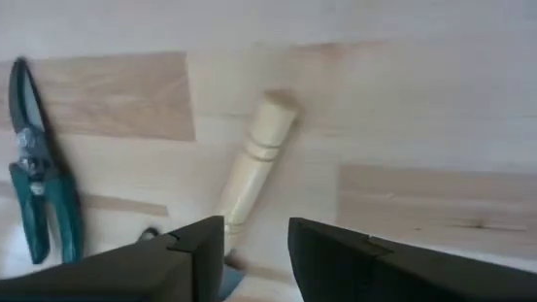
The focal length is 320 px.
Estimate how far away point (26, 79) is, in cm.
18.6
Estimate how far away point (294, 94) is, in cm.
13.6
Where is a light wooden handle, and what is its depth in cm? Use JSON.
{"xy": [278, 110], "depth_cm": 13.6}
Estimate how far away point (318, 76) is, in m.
0.129
